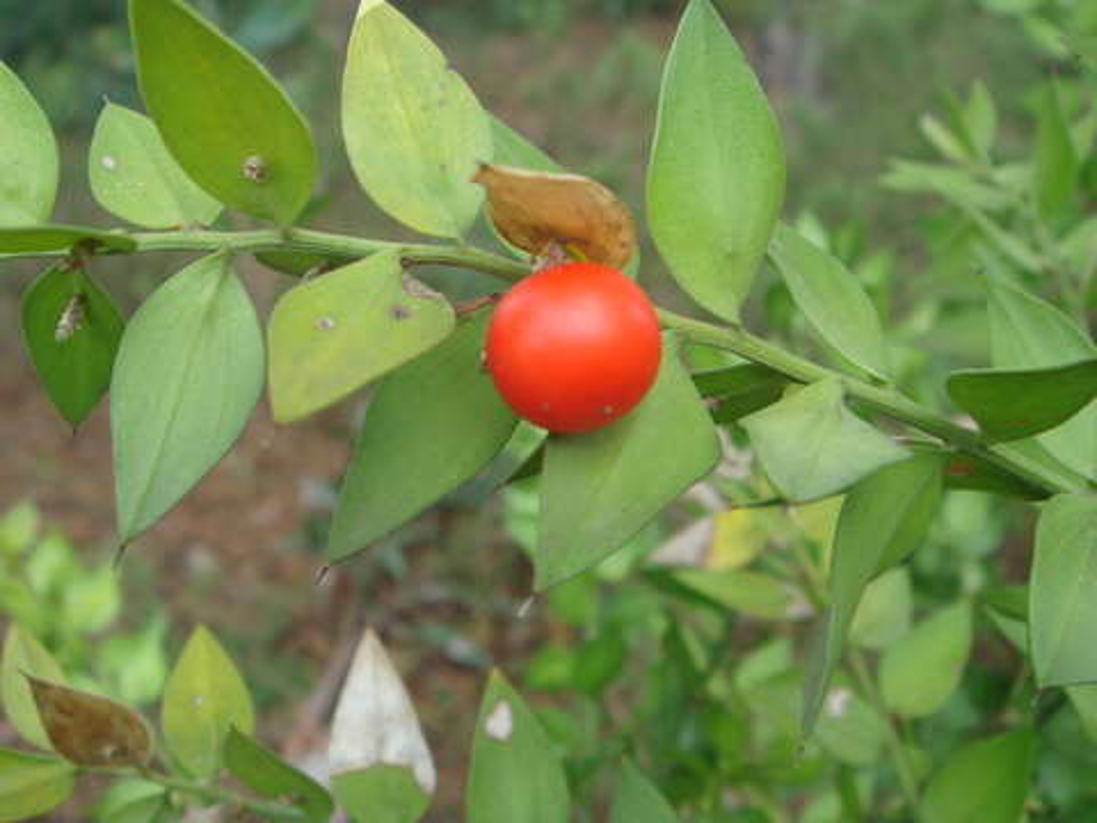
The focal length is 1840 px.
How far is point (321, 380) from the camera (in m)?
0.122
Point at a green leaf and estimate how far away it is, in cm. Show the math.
Location: (181, 387)
Edge pixels: (133, 536), (225, 254)
Apparent span = sqrt((225 - 133)^2 + (536 - 254)^2) = 297 px
True span: about 2.1 cm
Distance from the camera = focal length * true span / apparent span = 1840 * 2.1 / 297 = 13.0 cm
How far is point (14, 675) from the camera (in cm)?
17.8
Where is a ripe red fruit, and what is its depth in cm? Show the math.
Location: (574, 346)
Edge pixels: (494, 380), (654, 314)
Apparent span = sqrt((654 - 494)^2 + (380 - 314)^2) = 173 px
True span: about 1.2 cm
Distance from the camera = focal length * true span / apparent span = 1840 * 1.2 / 173 = 12.8 cm
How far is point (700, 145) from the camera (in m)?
0.134
